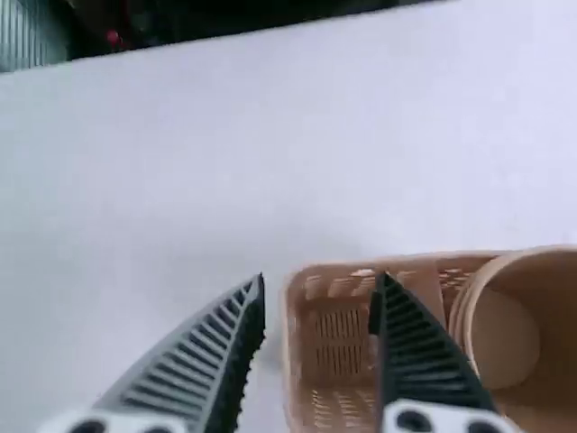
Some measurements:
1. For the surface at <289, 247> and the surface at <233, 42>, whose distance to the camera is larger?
The surface at <233, 42> is farther.
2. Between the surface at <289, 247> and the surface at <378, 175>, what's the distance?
Around 96mm, point to point.
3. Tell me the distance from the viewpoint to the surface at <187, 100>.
The surface at <187, 100> sits about 373mm away.
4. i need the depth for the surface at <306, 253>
Maybe 329mm.
